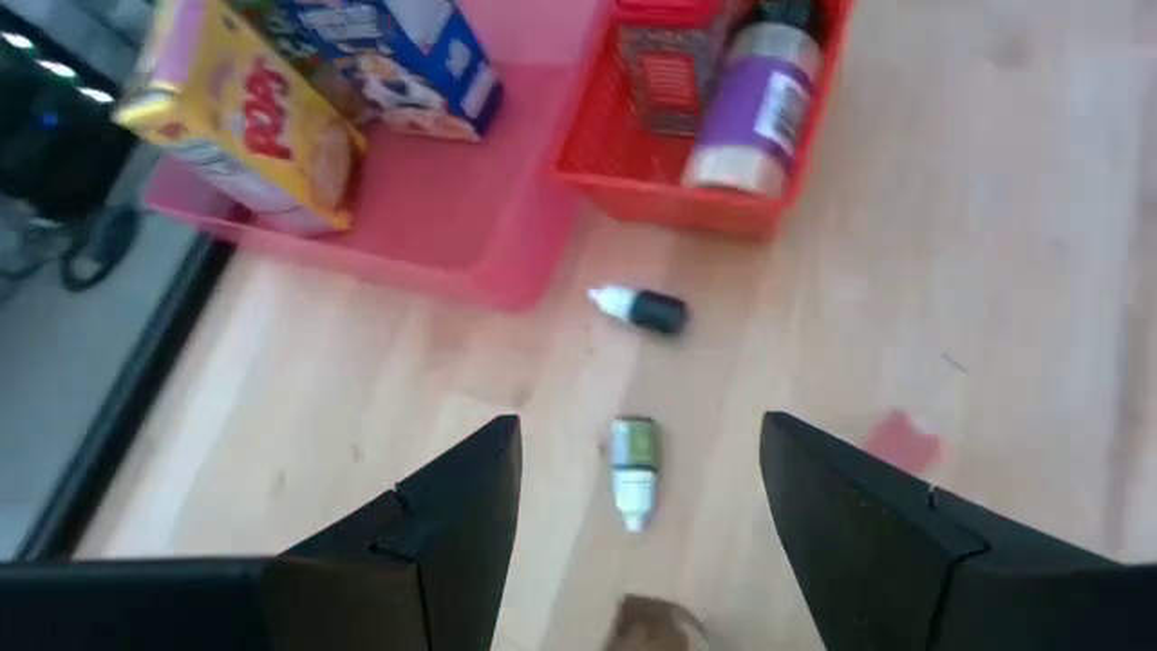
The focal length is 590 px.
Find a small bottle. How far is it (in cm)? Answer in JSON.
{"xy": [633, 427], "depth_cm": 25.9}
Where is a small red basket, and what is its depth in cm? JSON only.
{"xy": [620, 161], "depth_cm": 31.8}
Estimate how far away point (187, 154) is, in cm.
29.8
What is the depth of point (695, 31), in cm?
25.3
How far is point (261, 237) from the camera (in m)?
0.34
